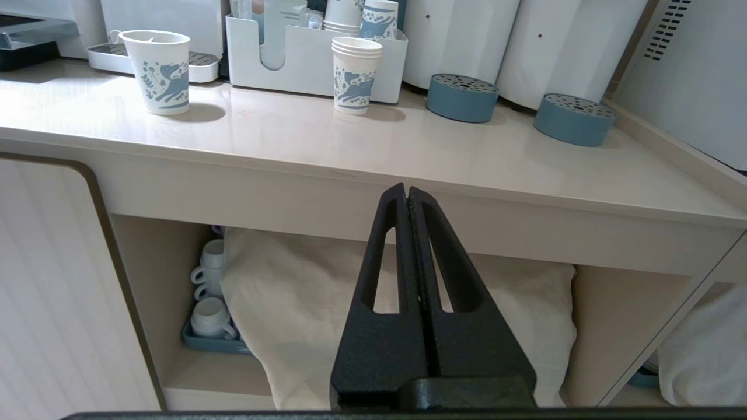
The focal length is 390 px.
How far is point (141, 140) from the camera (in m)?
0.43
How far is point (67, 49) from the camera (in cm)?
61.5
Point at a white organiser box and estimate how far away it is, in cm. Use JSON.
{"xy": [302, 76], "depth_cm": 62.1}
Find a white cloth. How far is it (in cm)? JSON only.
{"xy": [289, 272], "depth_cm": 72.5}
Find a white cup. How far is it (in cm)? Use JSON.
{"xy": [374, 18], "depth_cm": 59.4}
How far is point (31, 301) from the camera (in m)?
0.54
